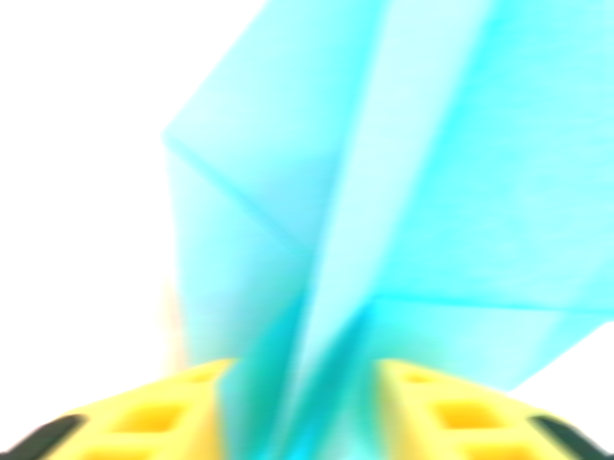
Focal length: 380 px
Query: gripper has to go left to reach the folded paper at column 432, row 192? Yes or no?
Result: No.
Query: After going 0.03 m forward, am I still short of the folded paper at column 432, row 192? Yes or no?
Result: No.
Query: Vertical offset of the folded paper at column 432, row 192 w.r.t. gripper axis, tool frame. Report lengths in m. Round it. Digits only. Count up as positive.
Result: +0.04
